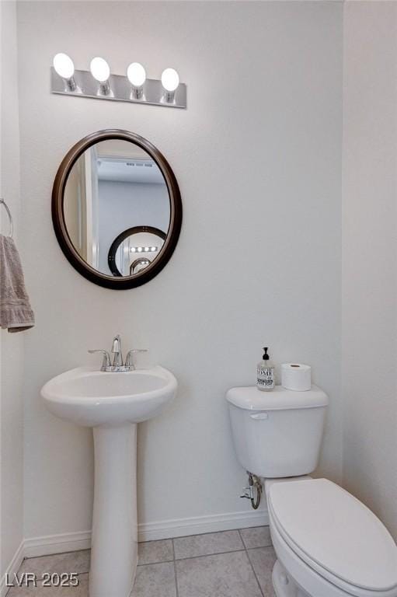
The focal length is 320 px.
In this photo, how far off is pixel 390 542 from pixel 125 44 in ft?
6.77

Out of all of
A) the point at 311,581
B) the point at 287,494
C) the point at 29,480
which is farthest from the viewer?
the point at 29,480

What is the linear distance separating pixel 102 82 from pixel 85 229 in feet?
2.01

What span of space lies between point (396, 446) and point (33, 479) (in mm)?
1491

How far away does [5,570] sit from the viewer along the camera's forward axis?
1173mm

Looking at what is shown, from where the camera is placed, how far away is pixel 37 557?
4.41 ft

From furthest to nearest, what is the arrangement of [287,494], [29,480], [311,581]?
[29,480]
[287,494]
[311,581]

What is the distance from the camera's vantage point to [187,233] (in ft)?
4.83

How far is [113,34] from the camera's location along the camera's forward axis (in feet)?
4.59

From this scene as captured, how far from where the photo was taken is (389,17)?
1264 millimetres

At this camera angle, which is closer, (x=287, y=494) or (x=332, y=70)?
(x=287, y=494)

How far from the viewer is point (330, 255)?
62.9 inches

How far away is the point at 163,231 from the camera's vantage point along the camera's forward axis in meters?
1.44

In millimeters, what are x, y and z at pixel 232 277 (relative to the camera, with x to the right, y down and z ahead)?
(161, -101, 1507)

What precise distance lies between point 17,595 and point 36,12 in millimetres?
2298

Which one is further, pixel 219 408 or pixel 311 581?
pixel 219 408

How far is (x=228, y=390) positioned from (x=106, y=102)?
1.39 meters

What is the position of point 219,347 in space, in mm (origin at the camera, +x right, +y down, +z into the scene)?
(98, 231, 1498)

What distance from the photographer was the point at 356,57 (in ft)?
4.86

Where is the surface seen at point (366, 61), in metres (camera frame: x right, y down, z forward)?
(0.74, -1.04, 1.41)

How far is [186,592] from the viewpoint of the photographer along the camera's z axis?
1.18m

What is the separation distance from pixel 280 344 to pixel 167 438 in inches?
27.1
